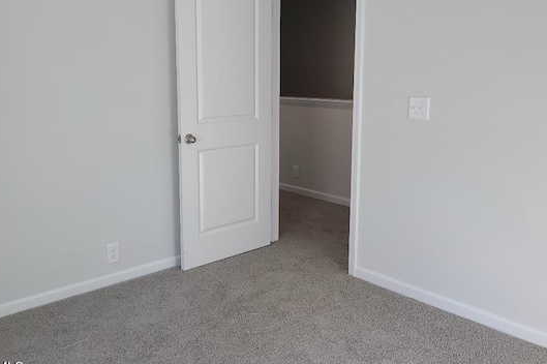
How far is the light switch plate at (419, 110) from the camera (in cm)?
256.8
